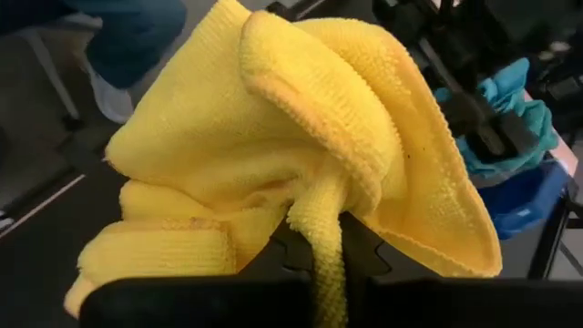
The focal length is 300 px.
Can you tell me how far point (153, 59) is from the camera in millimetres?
821

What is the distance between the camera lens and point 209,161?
118 mm

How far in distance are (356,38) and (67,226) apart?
37.1cm

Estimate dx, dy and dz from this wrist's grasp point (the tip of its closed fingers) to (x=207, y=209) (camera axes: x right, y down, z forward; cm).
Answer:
(-4.8, 0.0, 1.7)

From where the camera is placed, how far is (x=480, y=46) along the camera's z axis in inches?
8.50

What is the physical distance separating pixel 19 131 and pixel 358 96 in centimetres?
127.5

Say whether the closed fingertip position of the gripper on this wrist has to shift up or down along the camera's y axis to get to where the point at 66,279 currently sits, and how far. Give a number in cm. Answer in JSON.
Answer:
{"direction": "down", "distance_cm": 10.4}

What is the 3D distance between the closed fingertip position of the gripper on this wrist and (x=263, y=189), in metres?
0.026

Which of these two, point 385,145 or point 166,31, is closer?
point 385,145

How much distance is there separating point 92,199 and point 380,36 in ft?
1.199

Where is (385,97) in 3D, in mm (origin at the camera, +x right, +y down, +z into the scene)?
(32, -24, 104)

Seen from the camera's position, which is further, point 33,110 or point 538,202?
point 33,110

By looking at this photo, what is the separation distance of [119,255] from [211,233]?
0.113 ft

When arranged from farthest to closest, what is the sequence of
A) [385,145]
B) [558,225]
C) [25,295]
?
[558,225] > [25,295] > [385,145]

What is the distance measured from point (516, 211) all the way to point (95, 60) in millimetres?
1116

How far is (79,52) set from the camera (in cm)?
107.2

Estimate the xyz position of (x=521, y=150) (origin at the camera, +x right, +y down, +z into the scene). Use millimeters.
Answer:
(162, -11, 209)

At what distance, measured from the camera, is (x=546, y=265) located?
0.633 meters

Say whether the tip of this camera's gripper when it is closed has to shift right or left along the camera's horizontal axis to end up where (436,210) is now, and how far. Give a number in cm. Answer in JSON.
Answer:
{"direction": "right", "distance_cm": 4.6}

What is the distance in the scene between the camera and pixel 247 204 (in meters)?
0.122

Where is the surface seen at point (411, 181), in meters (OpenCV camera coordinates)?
(0.046, 0.006, 0.116)

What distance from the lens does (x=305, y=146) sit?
10.6 centimetres

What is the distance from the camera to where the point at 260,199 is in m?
0.119

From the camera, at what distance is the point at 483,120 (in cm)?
21.7

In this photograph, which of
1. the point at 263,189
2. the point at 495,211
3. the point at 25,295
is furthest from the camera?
the point at 25,295

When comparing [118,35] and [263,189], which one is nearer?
[263,189]

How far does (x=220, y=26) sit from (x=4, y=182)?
1.190m
